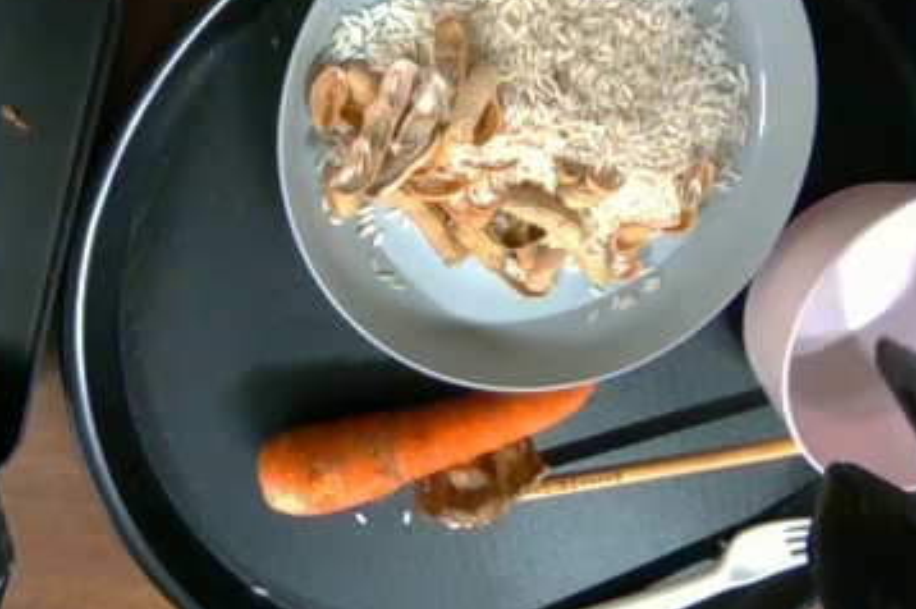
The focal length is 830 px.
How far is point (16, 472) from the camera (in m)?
0.313
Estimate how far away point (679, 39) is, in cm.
28.6
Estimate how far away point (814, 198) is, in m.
0.324
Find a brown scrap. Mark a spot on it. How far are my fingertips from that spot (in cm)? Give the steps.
Where the fingertips would meet: at (407, 512), depth ≈ 9.5 cm
Brown scrap: at (479, 490), depth ≈ 32.0 cm
Forward = object depth - fingertip depth = 32.0 - 9.5 = 22.5 cm
Right of the fingertips ≈ 2.5 cm
Down from the fingertips ≈ 7.1 cm
Distance = √(forward² + right² + down²) = √(22.5² + 2.5² + 7.1²) = 23.7 cm
